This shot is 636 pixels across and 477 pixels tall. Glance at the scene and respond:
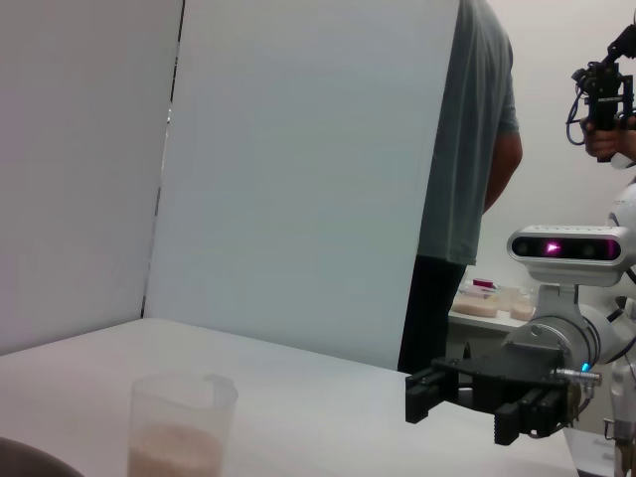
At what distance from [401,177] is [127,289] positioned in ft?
1.40

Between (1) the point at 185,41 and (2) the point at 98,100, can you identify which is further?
(1) the point at 185,41

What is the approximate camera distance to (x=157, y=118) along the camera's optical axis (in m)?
0.88

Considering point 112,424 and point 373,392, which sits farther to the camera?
point 373,392

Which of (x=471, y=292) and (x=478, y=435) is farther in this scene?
(x=471, y=292)

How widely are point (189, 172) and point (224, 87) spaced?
136 millimetres

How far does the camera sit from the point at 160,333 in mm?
855

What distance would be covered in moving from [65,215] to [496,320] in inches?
52.09

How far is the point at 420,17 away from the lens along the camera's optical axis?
2.714ft

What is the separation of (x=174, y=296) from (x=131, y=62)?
34.8 centimetres

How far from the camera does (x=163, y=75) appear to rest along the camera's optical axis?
0.88 metres

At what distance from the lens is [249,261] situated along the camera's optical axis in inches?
35.55

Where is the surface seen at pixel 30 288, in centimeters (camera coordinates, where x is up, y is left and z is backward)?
(-5.4, 31.9, -69.3)

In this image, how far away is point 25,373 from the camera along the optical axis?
618 millimetres

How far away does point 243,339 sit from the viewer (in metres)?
0.89

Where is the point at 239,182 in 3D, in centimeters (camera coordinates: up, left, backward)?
(8.7, 10.6, -89.8)

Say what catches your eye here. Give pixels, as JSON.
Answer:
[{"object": "person", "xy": [464, 159]}]

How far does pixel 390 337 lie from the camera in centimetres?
86.1
